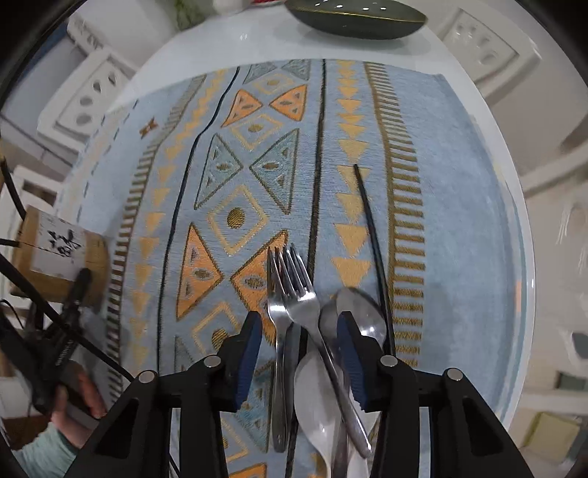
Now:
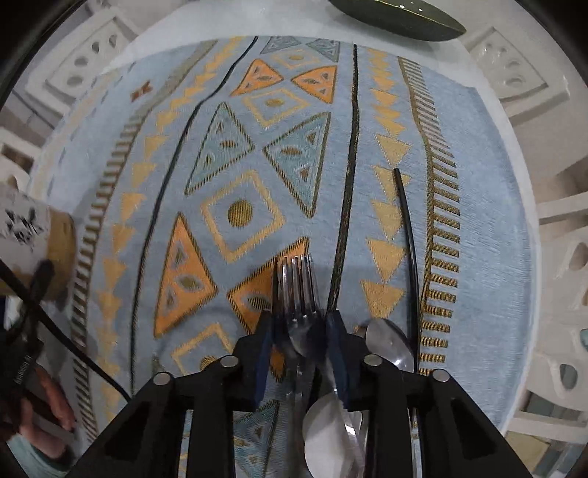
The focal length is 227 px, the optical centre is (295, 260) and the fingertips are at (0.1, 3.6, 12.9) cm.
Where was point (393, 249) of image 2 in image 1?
[357, 230]
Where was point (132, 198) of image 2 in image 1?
[154, 216]
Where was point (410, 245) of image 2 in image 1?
[373, 225]
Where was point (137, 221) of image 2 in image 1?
[159, 233]
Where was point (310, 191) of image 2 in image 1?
[286, 194]
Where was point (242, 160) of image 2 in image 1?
[234, 178]
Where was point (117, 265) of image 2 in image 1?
[145, 268]
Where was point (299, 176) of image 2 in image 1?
[277, 184]
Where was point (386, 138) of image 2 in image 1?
[346, 141]
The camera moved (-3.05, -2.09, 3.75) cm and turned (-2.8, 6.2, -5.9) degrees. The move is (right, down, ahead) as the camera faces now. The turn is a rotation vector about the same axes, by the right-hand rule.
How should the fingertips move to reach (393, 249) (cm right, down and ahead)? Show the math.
Match in image 1: (357, 230)
Lens distortion: small
Without the rotation = (357, 230) rotated by (2.8, -6.2, 5.9) degrees = (335, 225)
Parallax in x = 335 - 393 = -58 px
Pixels from centre = 335 - 295 = 40 px
Depth = (focal length * move right - pixels from centre * move ahead) / parallax = (227 * (-3.05) - 40 * 3.75) / (-58) = (-692.35 - 150) / (-58) = -842.35 / (-58) = 14.5 cm
Right of the camera ~ 6.7 cm
Down from the camera ~ -0.7 cm
From the fingertips = (right, down, depth) - fingertips = (6.7, -0.7, 14.5) - (0.1, 3.6, 12.9) = (6.6, -4.3, 1.6) cm
Is that point where the fingertips would close? no
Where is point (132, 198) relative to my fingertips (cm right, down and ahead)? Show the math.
Match in image 1: (154, 216)
Lens distortion: too large to triangulate
Depth ~ 14.3 cm
Right of the camera ~ -13.1 cm
Down from the camera ~ -5.0 cm
From the fingertips = (right, down, depth) - fingertips = (-13.1, -5.0, 14.3) - (0.1, 3.6, 12.9) = (-13.2, -8.6, 1.4) cm
Is that point where the fingertips would close? no
